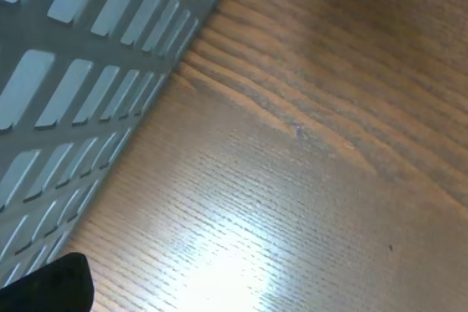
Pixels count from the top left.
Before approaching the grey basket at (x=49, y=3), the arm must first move 6.0 cm left and 5.7 cm up.
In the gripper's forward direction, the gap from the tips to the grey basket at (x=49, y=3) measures 3.8 cm.
